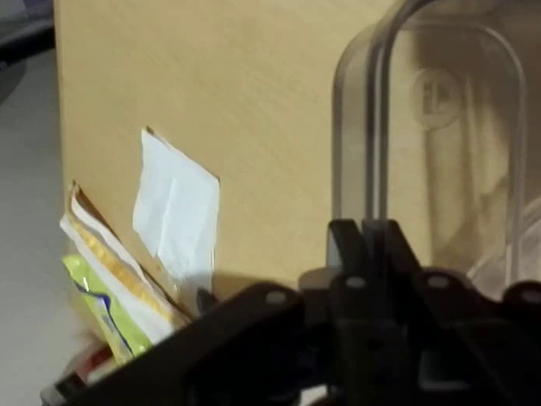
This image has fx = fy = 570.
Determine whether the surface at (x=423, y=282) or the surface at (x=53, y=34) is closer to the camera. the surface at (x=423, y=282)
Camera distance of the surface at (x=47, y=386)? 34.3 in
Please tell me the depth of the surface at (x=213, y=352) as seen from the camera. 4.0 in
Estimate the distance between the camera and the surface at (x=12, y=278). 38.5 in
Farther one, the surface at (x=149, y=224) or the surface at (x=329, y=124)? the surface at (x=149, y=224)
